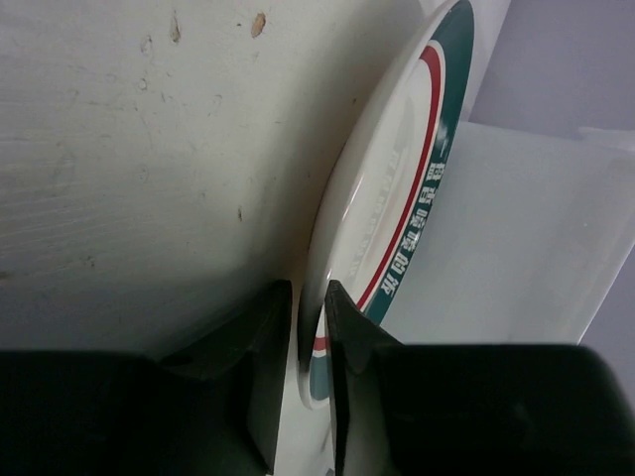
1. Please tell me the depth of the spot at pixel (240, 165) as seen from the camera. (Unit: cm) Number only.
9.5
2. Can you tell how far the spot at pixel (341, 307) is from the camera, in cm? Number only.
10.9
3. Compare the depth of the spot at pixel (201, 107) and the spot at pixel (322, 186). Which is farther?
spot at pixel (322, 186)
4. What's the range from the camera to the spot at pixel (400, 152), in cm? Number only.
21.3
5. What's the as-the-crow-flies distance from the spot at pixel (201, 107) to the spot at pixel (400, 152), in cm? Number only.
15.3
